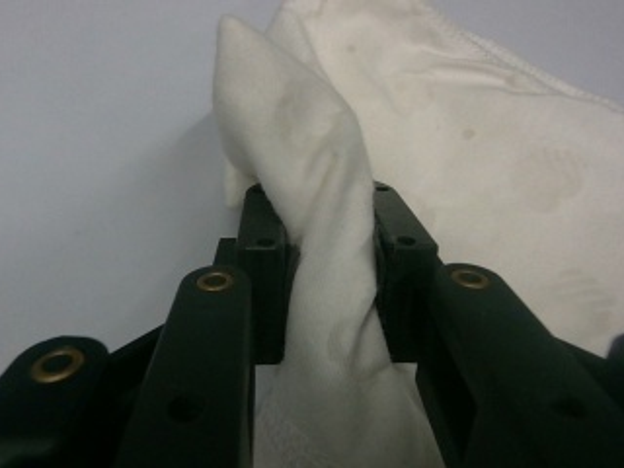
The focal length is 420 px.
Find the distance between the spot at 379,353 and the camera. Close to 8.4 cm.
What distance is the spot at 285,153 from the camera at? Maybe 9.3 cm.
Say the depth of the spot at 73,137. Maybe 11.8 cm.
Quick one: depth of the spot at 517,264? Its depth is about 11.5 cm.
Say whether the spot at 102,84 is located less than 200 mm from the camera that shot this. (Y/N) Y
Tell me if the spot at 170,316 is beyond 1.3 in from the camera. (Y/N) Y
